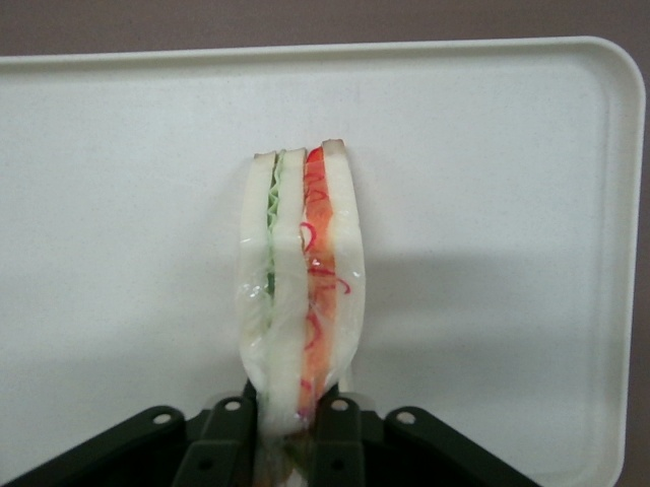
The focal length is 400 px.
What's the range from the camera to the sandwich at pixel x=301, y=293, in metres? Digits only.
0.134
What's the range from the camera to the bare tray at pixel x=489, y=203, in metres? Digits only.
0.213
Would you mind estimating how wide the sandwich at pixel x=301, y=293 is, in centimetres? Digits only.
4.5
